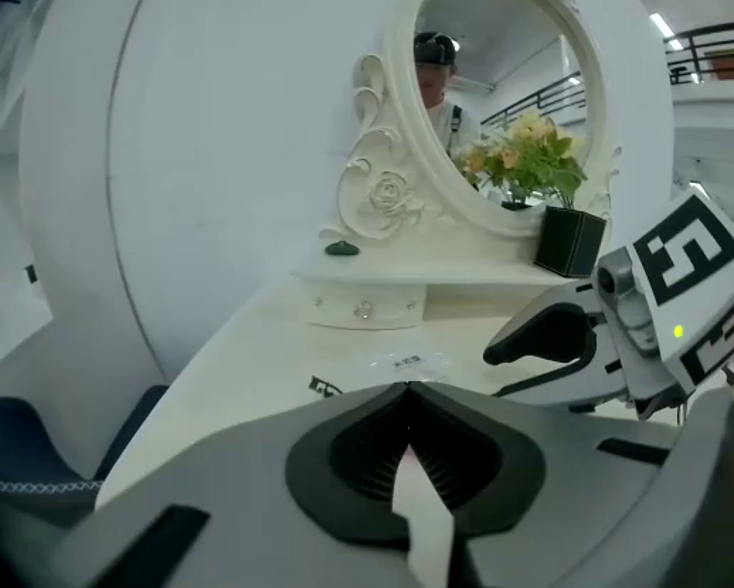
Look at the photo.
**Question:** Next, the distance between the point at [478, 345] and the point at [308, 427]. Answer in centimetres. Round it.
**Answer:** Around 27 centimetres

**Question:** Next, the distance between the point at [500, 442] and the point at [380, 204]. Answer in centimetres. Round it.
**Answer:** Around 34 centimetres

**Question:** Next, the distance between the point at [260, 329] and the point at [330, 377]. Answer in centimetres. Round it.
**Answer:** Around 14 centimetres

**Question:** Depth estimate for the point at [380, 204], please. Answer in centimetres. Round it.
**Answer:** Around 33 centimetres

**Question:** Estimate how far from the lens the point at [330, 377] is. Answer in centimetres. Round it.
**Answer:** Around 23 centimetres

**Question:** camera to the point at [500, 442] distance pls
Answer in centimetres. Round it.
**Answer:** Around 5 centimetres

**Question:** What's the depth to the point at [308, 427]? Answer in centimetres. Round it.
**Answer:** Around 7 centimetres

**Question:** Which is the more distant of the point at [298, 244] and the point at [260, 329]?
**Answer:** The point at [298, 244]

